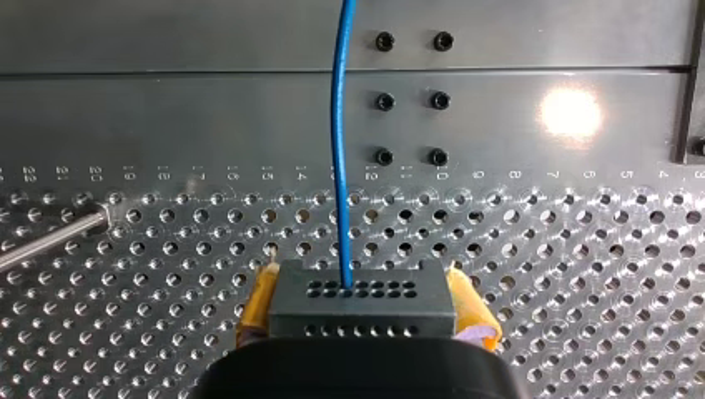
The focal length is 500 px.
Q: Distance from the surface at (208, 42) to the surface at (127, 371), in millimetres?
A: 211 millimetres
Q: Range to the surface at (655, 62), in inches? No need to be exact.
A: 10 inches
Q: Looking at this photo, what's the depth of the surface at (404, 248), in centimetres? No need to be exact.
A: 30 centimetres
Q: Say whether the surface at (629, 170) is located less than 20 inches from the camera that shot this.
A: yes
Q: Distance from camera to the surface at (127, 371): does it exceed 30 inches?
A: no
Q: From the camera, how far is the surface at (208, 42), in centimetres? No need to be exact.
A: 27 centimetres
